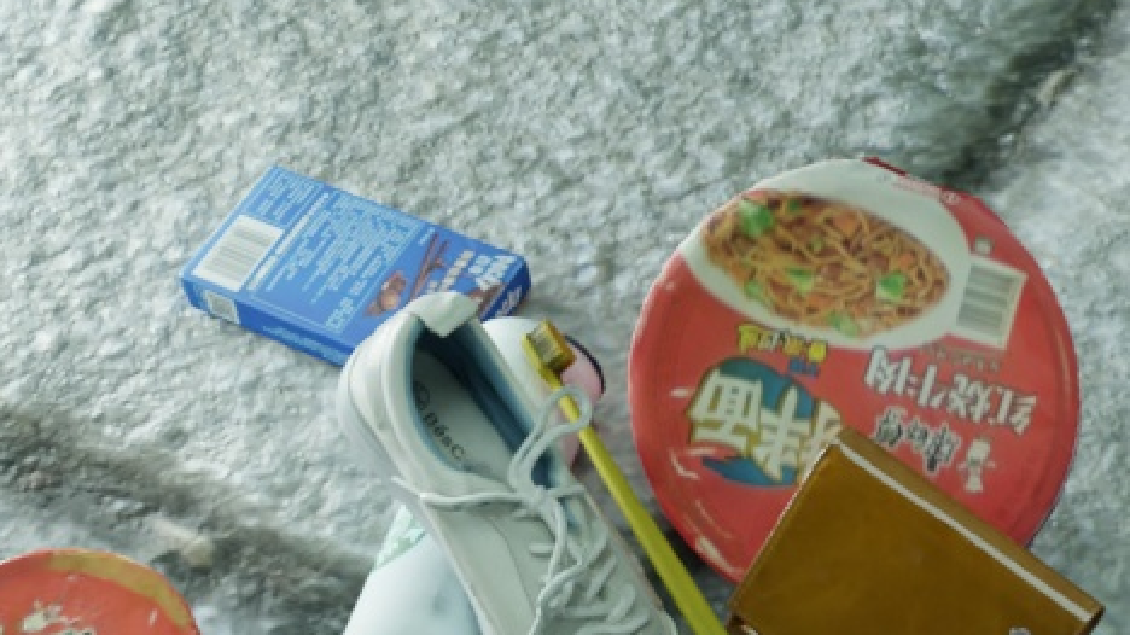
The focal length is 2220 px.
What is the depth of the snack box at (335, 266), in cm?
109.7
